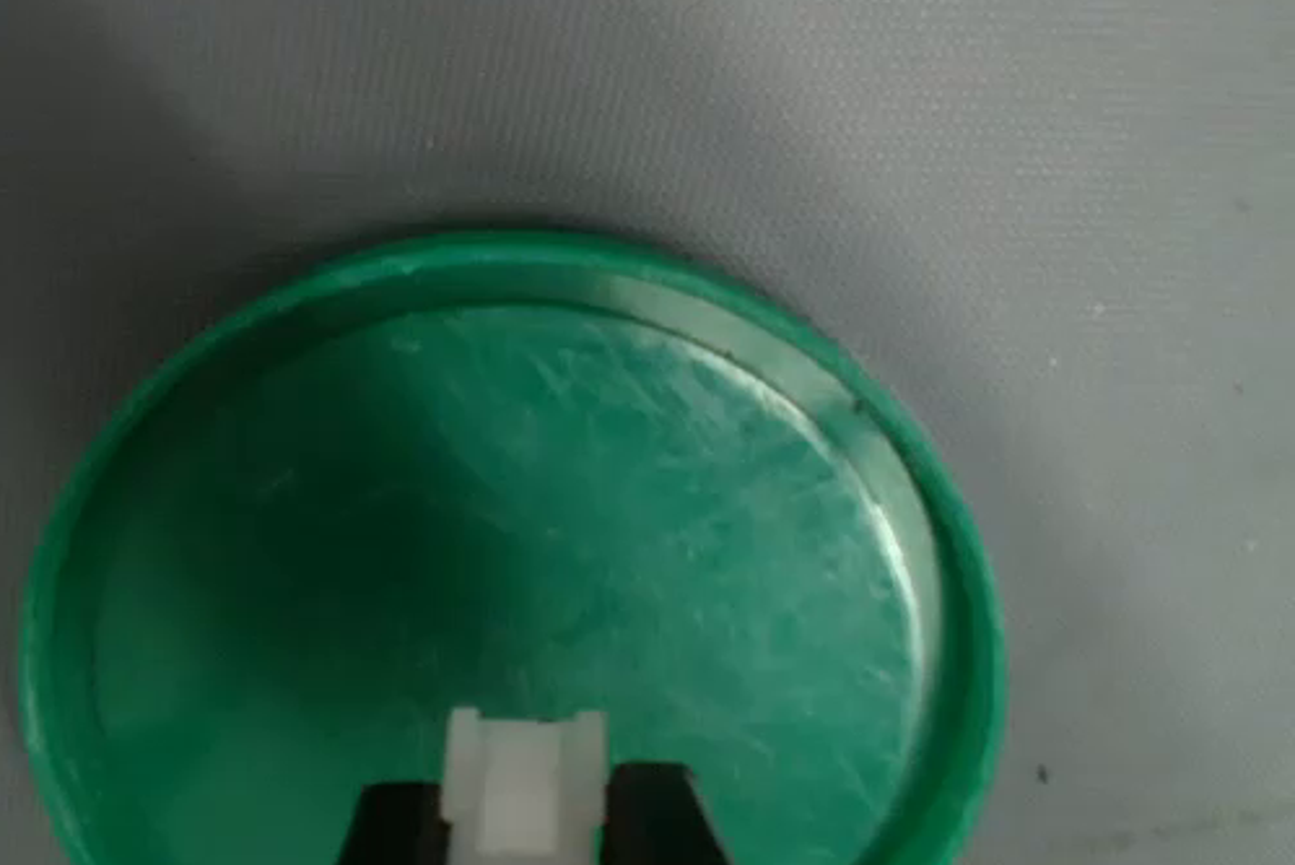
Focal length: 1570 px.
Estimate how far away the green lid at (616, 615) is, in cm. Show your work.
True size ≈ 8.6 cm
Edge pixels: (22, 642), (994, 598)
Size in pixels = √((994 - 22)² + (642 - 598)²) = 973 px
Distance = focal length · true size / size in pixels = 1570 · 8.6 / 973 = 13.9 cm
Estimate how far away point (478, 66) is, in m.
0.124
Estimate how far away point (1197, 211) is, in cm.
12.5
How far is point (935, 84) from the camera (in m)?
0.122
